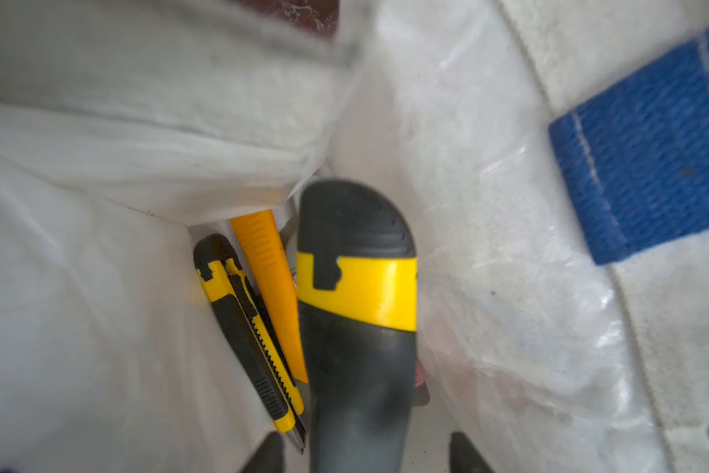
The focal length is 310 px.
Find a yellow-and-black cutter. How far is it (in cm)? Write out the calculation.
Position in the image: (216, 262)
Edge pixels: (204, 238), (300, 449)
Apparent size = sqrt((300 - 204)^2 + (449 - 238)^2) = 232 px
True size: about 15.8 cm
Distance from the camera = focal length * true size / apparent size = 310 * 15.8 / 232 = 21.1 cm
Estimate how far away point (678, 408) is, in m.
0.09
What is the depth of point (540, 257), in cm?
9.5
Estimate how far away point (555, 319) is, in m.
0.10
